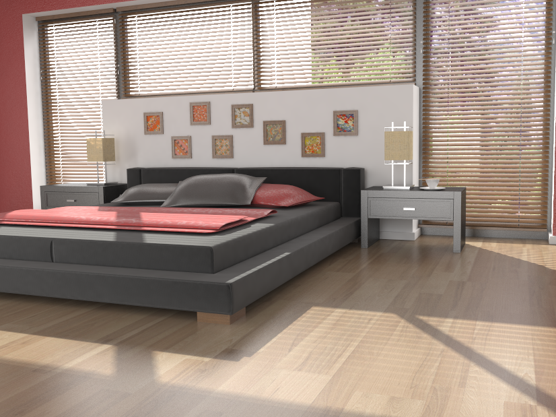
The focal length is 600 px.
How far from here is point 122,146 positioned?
18.3ft

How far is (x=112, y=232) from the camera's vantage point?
3201mm

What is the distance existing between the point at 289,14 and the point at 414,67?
3.97 ft

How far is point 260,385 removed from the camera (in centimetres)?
192

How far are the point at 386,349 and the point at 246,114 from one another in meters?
3.21

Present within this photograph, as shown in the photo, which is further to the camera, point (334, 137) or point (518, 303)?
point (334, 137)

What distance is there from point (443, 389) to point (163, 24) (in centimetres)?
467

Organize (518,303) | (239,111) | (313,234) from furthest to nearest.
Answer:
(239,111)
(313,234)
(518,303)

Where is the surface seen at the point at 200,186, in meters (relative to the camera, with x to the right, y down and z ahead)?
(-0.58, -0.16, 4.42)

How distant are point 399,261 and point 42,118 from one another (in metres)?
4.25

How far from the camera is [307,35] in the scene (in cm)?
509

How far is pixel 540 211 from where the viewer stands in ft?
14.9

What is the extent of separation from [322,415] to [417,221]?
334cm

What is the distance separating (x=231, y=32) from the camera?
541cm

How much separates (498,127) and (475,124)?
0.58 feet

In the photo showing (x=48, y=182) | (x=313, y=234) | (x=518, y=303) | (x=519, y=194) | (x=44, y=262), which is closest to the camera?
(x=518, y=303)

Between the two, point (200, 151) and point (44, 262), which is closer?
point (44, 262)

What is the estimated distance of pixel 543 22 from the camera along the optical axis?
4452 millimetres

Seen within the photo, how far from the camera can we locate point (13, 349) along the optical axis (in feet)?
7.55

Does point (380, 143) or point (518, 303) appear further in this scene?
point (380, 143)

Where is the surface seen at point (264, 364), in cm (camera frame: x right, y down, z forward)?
(-5, 55, 210)

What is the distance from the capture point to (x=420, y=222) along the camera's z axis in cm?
493

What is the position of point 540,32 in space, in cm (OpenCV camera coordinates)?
(198, -132, 447)
